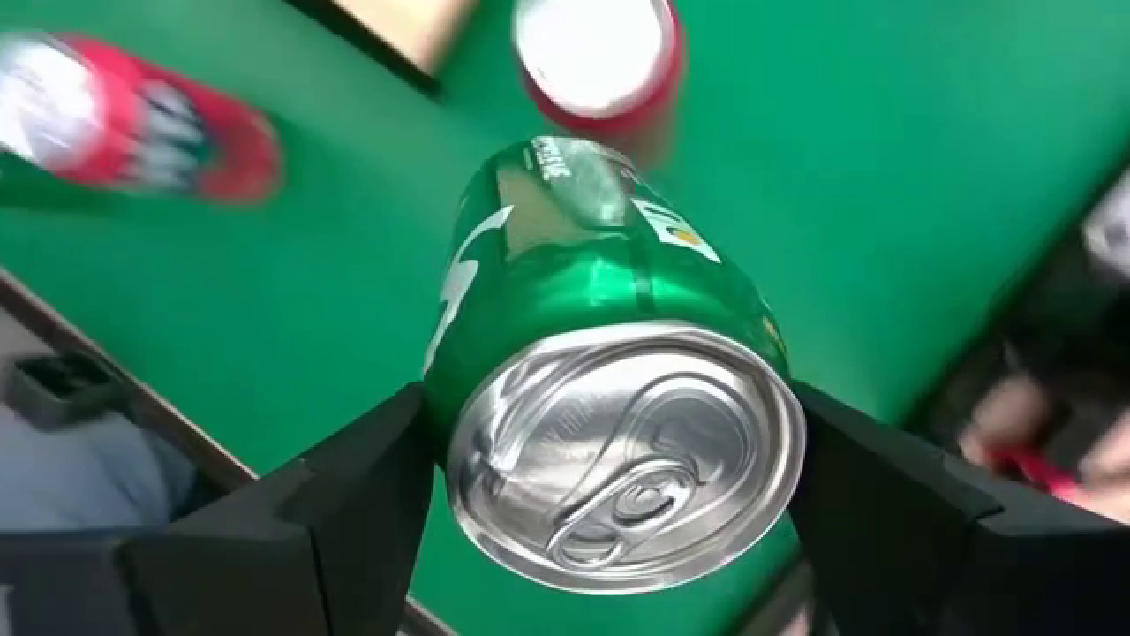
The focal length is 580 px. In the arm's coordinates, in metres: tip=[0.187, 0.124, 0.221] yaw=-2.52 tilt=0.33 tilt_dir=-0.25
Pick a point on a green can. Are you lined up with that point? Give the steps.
Green can: at (601, 302)
Going straight down, the gripper lands at: (616, 415)
Gap right in the image ~ 0.000 m
Gap up in the image ~ 0.023 m
Image right, in the arm's axes = (cos(yaw), sin(yaw)) = (cos(-2.52), sin(-2.52)) = (-0.813, -0.582)
Image up, in the arm's axes = (-sin(yaw), cos(yaw)) = (0.582, -0.813)
Move = gap right * image right + gap up * image up = 0.000 * (-0.813, -0.582) + 0.023 * (0.582, -0.813) = (0.013, -0.019) m
Target = tip + move = (0.187, 0.124) + (0.013, -0.019) = (0.200, 0.105) m
Length of the move = sqrt(0.013**2 + (-0.019)**2) = 0.023 m
Lined up (within 0.02 m)? 0.023 >= 0.02, so no
